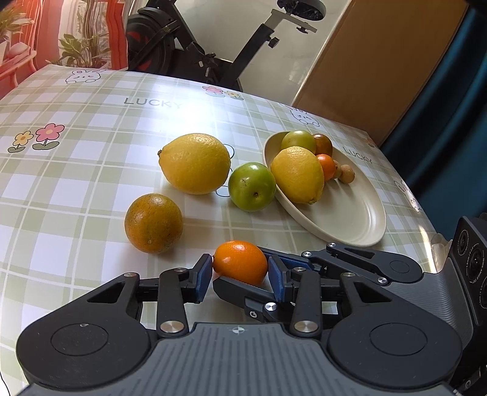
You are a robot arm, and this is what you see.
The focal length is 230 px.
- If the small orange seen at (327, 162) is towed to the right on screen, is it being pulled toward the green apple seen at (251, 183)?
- no
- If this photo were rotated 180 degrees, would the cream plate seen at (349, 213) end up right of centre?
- no
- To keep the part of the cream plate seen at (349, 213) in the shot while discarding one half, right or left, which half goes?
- left
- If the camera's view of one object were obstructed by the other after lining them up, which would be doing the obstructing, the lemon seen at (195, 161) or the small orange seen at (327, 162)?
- the lemon
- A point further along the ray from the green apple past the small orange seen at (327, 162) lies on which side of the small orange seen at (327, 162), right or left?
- right
